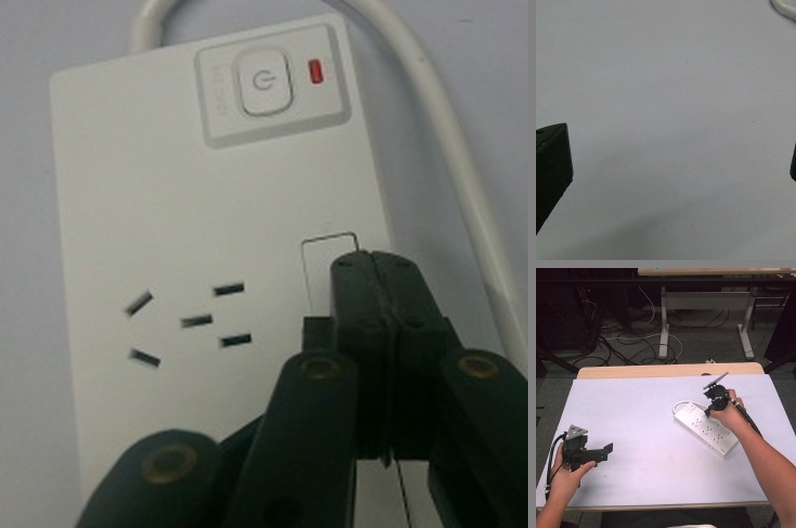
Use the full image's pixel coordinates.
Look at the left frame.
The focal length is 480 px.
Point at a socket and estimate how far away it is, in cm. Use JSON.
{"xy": [185, 322], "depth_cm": 11.8}
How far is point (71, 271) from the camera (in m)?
0.125
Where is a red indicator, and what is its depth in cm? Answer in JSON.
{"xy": [313, 73], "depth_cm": 12.3}
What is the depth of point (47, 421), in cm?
14.2
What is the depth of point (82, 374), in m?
0.120
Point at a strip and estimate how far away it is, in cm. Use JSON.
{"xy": [181, 188], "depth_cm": 12.4}
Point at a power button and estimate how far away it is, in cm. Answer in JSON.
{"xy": [263, 82], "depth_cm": 12.3}
